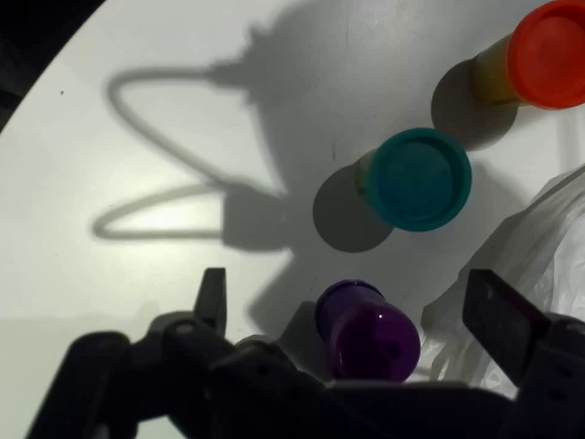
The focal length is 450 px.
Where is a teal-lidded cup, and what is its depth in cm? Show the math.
Position in the image: (418, 180)
Opposite edges: (379, 218), (456, 142)
Span in the image = sqrt((456 - 379)^2 + (218 - 142)^2) = 108 px
True span: about 5.1 cm
Depth = focal length * true span / span in the image = 450 * 5.1 / 108 = 21.2 cm
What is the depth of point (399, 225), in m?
0.219
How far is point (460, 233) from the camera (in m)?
0.282
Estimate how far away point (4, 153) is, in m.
0.256
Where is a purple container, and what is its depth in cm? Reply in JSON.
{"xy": [374, 335], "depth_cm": 22.1}
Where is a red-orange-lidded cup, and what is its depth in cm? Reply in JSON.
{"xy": [563, 55], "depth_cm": 21.9}
